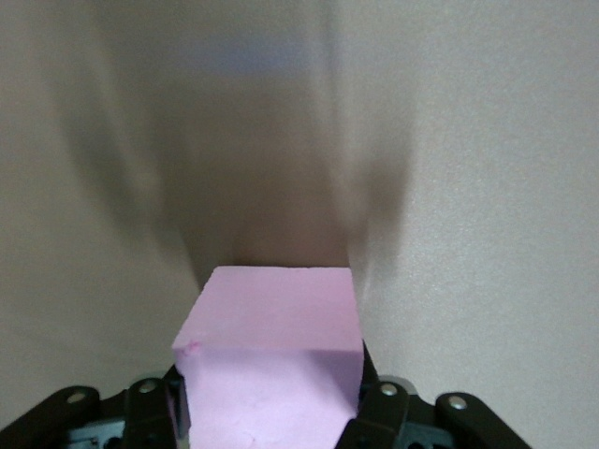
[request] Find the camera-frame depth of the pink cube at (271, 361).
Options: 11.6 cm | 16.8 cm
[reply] 11.6 cm
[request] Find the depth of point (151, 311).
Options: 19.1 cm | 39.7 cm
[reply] 19.1 cm
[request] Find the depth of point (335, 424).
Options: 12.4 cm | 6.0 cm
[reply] 12.4 cm
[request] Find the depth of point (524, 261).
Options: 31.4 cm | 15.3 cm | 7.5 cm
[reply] 15.3 cm
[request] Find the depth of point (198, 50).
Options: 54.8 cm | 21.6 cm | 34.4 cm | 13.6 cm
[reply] 13.6 cm
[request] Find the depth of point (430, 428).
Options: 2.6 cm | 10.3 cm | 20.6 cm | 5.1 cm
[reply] 10.3 cm
